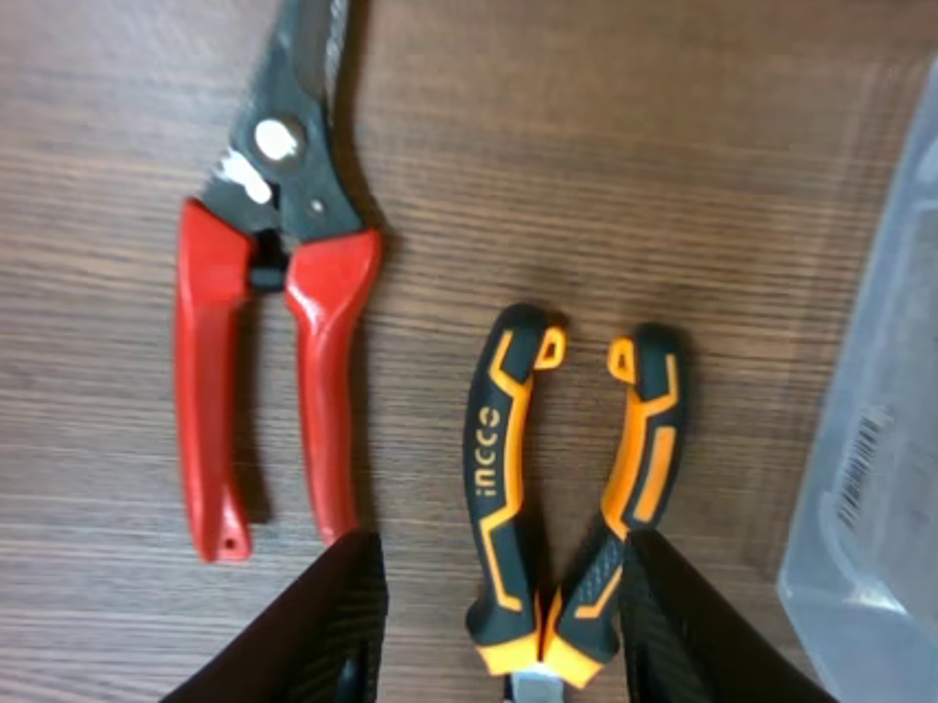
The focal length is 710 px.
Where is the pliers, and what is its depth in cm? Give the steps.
Pixel: (277, 235)
Edges: (180, 237), (378, 237)
Apparent size = 378 - 180 = 198 px
Physical size ≈ 4.9 cm
Depth = focal length * physical size / apparent size = 710 * 4.9 / 198 = 17.6 cm
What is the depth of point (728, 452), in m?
0.200
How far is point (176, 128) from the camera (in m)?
0.186
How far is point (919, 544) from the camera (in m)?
0.131
